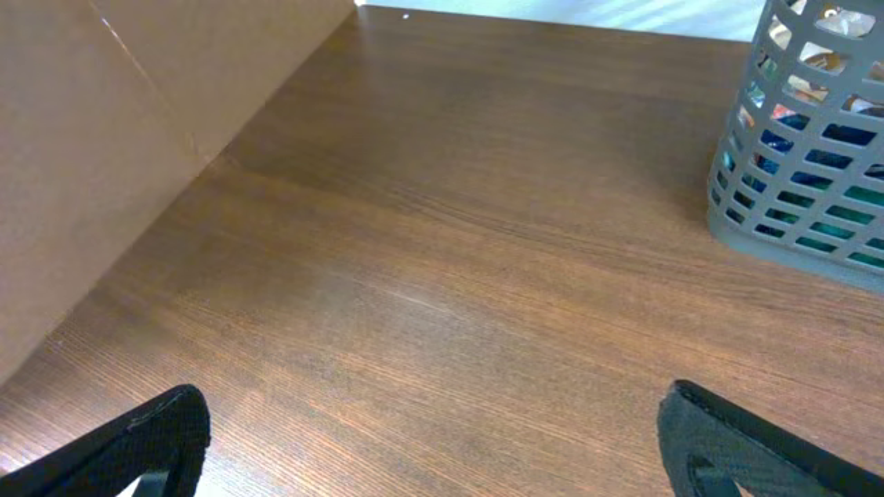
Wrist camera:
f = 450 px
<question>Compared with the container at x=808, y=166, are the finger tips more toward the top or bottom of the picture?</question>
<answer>bottom</answer>
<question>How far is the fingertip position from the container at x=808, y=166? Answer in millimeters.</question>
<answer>351</answer>
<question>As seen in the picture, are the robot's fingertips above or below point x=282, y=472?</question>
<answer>above</answer>
